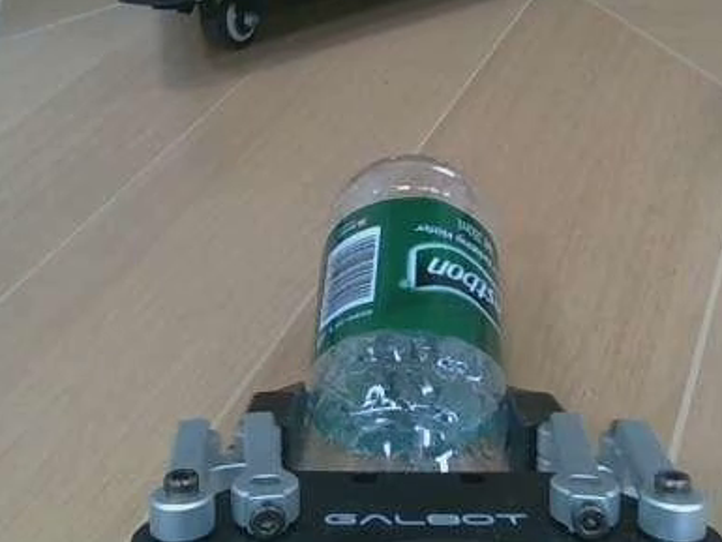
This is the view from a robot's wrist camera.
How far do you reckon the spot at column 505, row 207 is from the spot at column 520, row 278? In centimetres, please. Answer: My estimate is 4.3 cm.
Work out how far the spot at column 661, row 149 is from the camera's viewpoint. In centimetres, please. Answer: 30.5 cm, roughly.
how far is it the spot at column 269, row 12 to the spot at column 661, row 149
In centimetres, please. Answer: Somewhere around 30.2 cm.
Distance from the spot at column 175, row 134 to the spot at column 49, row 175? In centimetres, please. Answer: Close to 7.2 cm.
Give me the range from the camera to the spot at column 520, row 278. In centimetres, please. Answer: About 26.8 cm from the camera.
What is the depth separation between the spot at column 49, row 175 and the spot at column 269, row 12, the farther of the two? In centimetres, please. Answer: Depth difference is 10.3 cm.
